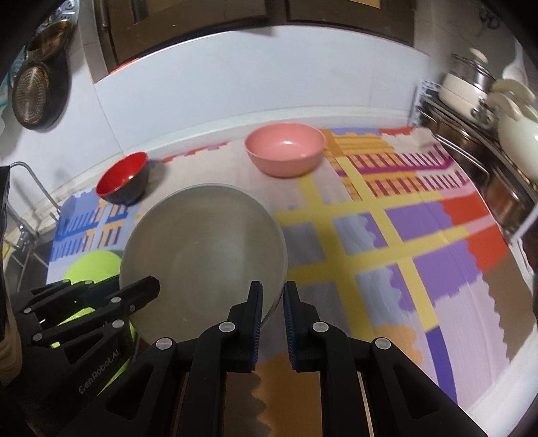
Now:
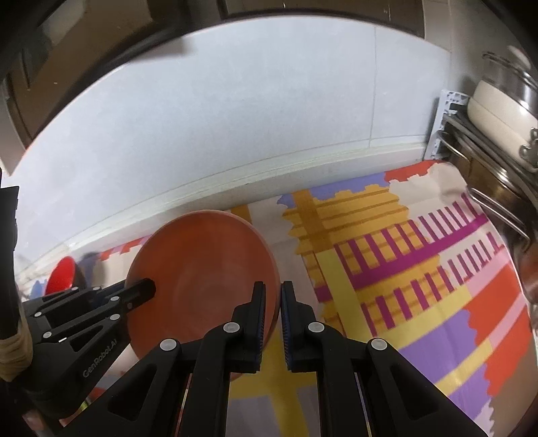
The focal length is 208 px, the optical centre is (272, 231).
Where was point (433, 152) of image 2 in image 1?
[414, 120]
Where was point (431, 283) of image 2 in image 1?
[411, 182]
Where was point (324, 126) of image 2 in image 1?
[340, 92]
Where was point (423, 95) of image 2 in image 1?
[407, 82]
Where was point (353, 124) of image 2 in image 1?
[358, 94]
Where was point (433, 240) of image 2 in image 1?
[411, 165]
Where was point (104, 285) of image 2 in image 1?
[163, 177]
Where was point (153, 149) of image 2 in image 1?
[236, 84]
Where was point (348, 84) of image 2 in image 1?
[356, 69]
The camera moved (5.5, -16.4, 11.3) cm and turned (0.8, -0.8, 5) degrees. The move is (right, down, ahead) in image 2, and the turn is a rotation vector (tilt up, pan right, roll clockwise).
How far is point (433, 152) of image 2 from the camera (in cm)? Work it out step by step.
Match in image 1: (414, 120)
Lens distortion: too large to triangulate
Depth ≈ 26.6 cm
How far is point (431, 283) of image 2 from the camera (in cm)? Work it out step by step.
Match in image 1: (411, 182)
Lens distortion: too large to triangulate
Depth ≈ 18.4 cm
